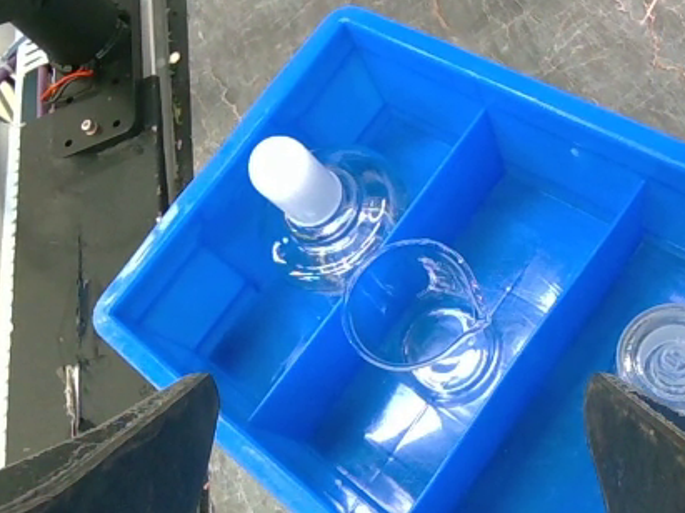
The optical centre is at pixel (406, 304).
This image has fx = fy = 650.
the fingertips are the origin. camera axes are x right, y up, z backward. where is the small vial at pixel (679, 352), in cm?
[9.0, 0.5, -6.1]
